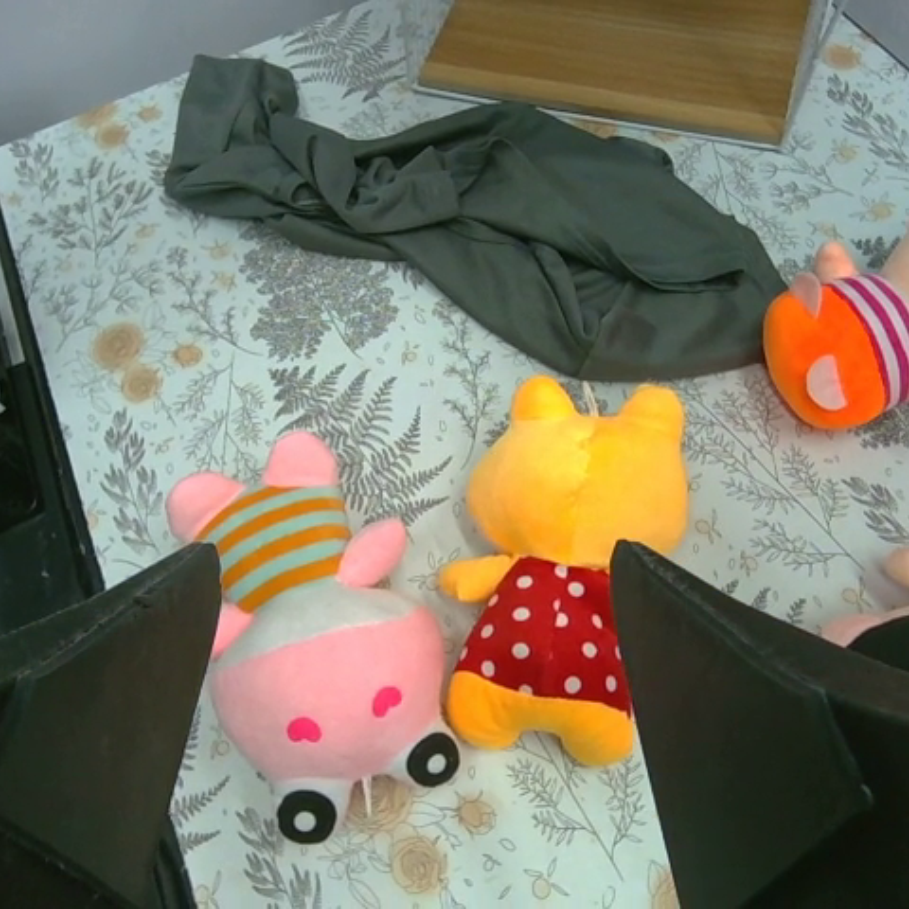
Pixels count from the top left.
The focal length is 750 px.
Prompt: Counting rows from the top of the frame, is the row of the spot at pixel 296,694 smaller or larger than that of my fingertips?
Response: larger

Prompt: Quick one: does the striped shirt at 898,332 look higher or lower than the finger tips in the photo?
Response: higher

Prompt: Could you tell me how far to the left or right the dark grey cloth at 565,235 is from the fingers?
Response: right: 3.9 inches

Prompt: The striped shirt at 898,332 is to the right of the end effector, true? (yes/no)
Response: yes

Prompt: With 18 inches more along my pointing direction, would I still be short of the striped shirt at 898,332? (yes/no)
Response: no

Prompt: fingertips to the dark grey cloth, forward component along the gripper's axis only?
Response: ~14.4 inches

